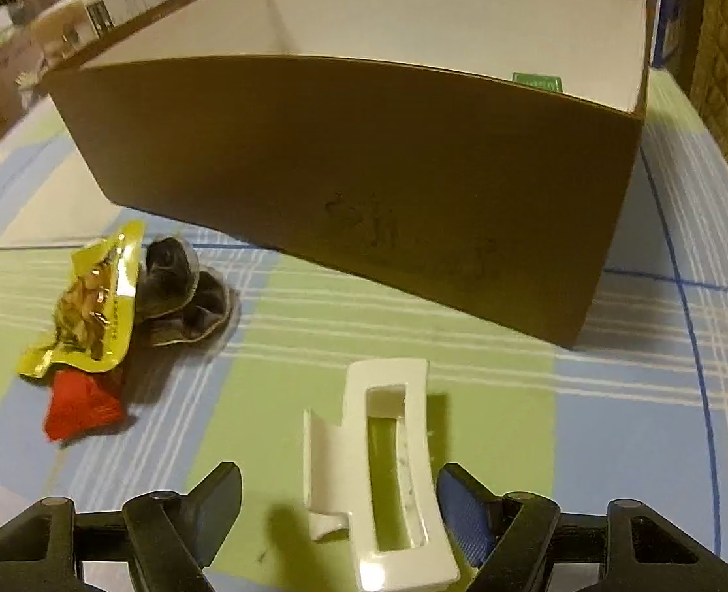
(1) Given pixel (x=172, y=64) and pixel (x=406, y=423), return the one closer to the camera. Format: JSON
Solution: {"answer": "pixel (x=406, y=423)"}
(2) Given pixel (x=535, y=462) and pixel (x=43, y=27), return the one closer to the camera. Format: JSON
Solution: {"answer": "pixel (x=535, y=462)"}
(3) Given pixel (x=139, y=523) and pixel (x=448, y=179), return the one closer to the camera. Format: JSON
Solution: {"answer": "pixel (x=139, y=523)"}
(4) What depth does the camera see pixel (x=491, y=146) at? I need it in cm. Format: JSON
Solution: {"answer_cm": 15.3}
